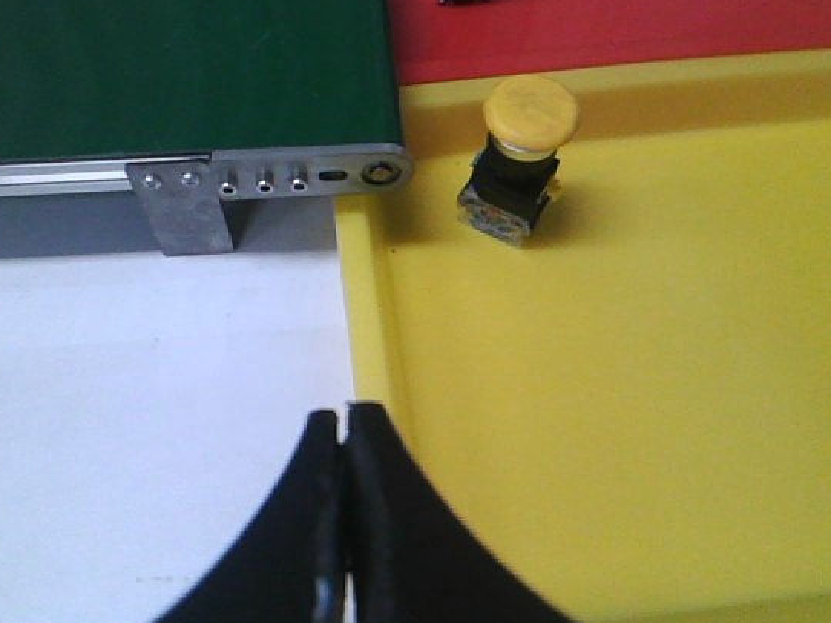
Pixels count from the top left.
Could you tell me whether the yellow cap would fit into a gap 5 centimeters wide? yep
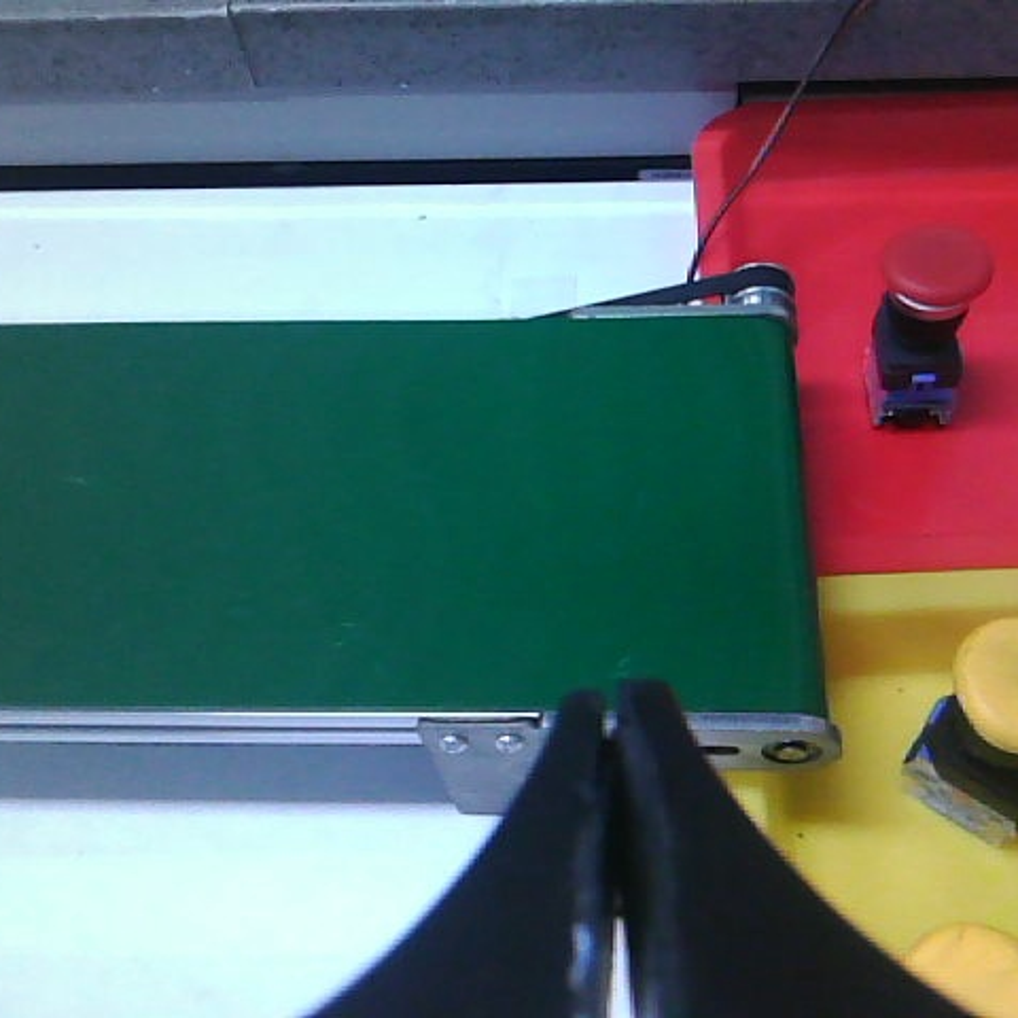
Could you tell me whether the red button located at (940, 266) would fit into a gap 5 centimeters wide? yep
